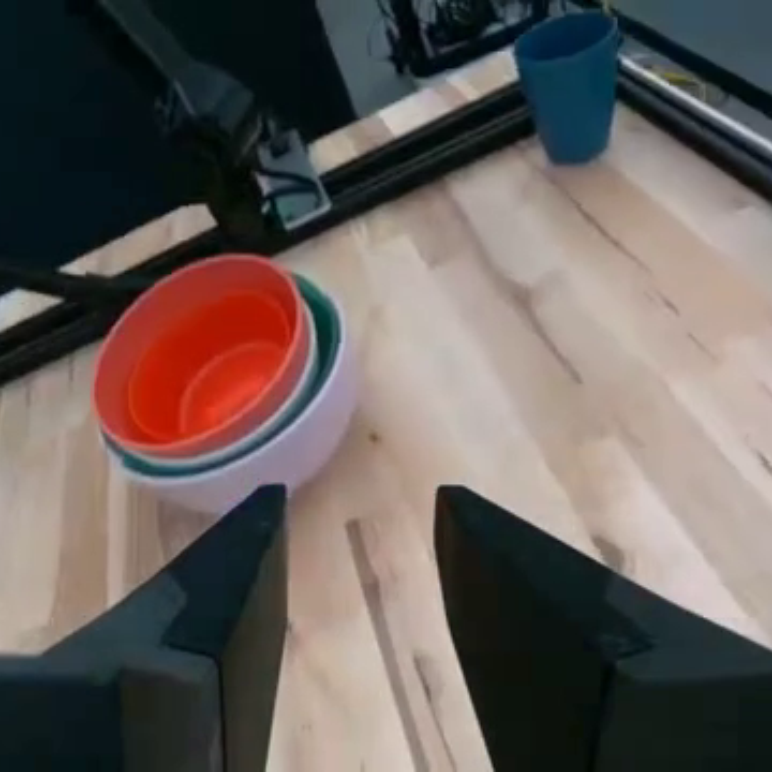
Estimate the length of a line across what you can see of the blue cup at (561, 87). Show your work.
Physical size ≈ 7.1 cm
Edge pixels: (522, 87), (614, 87)
Size in pixels = 614 - 522 = 92 px
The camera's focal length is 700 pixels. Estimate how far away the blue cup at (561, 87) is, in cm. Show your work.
Depth = focal length × physical size / size in pixels = 700 × 7.1 / 92 = 54.0 cm
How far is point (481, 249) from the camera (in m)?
0.580
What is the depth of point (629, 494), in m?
0.392
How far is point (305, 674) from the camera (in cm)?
39.8
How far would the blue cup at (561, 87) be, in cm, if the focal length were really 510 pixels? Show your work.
Depth = focal length × physical size / size in pixels = 510 × 7.1 / 92 = 39.4 cm
